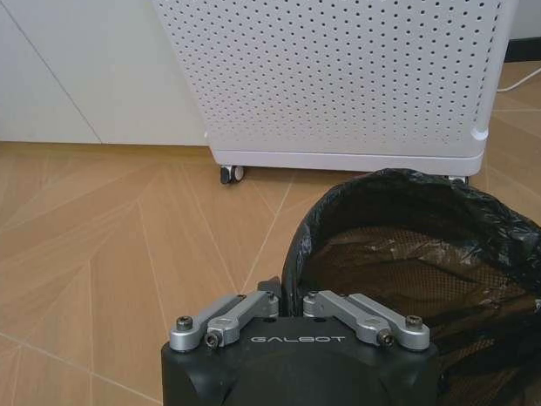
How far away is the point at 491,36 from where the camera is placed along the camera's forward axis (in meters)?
0.457

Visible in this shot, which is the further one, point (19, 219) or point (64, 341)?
point (19, 219)

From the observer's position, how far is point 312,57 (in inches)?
21.93

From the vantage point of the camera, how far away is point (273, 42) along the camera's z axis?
561 mm

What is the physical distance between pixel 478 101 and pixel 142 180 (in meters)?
0.816

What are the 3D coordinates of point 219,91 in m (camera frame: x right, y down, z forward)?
(-0.099, -0.216, 0.671)

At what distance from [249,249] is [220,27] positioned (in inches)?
16.12

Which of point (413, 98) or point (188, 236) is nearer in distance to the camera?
point (413, 98)

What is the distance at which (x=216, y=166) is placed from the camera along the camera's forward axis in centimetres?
92.4

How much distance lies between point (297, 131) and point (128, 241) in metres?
0.469

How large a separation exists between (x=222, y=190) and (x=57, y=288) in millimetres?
430

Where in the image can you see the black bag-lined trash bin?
(416, 256)

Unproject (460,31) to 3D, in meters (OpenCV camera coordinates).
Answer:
(0.255, -0.230, 0.462)

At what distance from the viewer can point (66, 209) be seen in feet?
3.164

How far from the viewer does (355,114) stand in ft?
1.991

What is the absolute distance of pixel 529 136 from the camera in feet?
2.407

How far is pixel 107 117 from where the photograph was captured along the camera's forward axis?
92.4cm

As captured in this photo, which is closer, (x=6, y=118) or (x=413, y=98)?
(x=413, y=98)
